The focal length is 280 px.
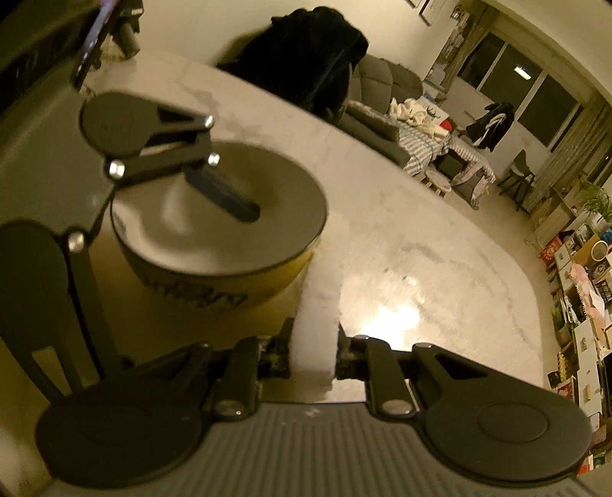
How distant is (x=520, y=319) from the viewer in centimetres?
30.7

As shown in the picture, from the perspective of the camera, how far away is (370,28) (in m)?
1.565

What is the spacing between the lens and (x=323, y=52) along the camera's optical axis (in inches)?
31.41

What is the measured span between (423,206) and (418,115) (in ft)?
7.295

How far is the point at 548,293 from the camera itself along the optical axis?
2.267 m

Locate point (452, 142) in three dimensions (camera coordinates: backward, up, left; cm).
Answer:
(-259.0, 117.6, -140.9)

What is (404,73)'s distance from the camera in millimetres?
2335

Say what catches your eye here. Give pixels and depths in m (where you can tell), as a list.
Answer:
- marble table [420,248]: 0.311 m
- dark garment [306,58]: 0.822 m
- white sponge [318,305]

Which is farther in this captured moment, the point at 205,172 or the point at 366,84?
the point at 366,84

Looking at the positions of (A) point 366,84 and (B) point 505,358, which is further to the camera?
(A) point 366,84

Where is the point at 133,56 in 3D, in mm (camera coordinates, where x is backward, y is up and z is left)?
(-399, 422, 391)

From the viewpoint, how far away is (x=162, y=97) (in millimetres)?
329

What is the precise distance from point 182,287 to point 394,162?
1.185 metres

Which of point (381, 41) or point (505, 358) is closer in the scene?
point (505, 358)

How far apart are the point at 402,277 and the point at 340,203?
103mm

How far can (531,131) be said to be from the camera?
3.209 m

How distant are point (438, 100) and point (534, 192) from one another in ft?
6.810

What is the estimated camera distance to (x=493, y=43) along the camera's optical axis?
9.443 feet
